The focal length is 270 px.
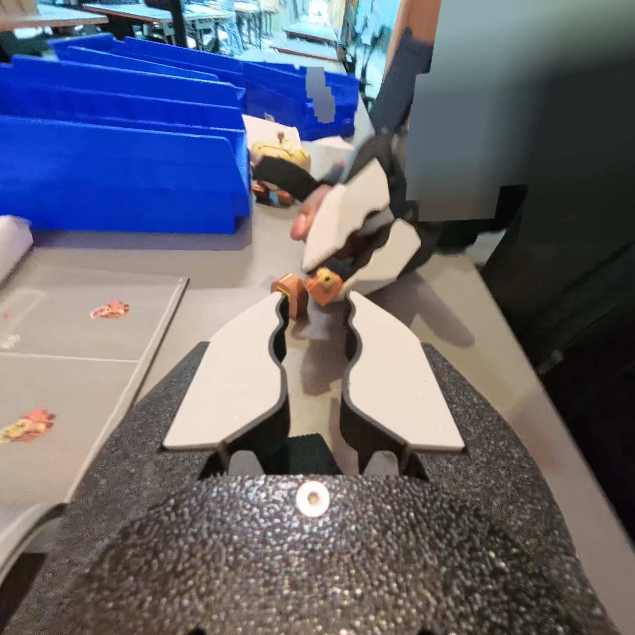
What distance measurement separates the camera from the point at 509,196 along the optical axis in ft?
1.036

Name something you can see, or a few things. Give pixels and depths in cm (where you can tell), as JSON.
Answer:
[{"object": "brown brick", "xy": [324, 287], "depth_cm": 14.6}, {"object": "golden round model", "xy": [280, 154]}, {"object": "grey printed sheet", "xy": [86, 326], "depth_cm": 20.5}]

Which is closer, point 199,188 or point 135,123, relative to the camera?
point 199,188

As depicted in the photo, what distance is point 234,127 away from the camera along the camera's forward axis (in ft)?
1.282

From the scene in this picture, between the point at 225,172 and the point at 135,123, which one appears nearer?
the point at 225,172

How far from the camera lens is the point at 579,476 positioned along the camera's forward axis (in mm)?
185

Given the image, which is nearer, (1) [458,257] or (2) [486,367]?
(2) [486,367]

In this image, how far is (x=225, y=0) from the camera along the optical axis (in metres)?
3.826

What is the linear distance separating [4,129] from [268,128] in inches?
14.80

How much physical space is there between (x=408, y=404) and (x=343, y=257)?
182 mm

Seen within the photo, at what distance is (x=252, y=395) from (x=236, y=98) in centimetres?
44.9

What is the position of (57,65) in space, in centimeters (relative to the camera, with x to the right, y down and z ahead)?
(-30.9, -30.0, 31.7)

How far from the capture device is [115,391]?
0.575 feet

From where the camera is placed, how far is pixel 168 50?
0.593 metres

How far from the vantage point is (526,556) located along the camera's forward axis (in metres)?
0.042

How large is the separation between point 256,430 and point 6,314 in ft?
0.859

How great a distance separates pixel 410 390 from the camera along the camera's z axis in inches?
2.96

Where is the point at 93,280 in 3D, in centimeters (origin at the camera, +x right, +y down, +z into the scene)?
(-19.9, -3.3, 23.7)
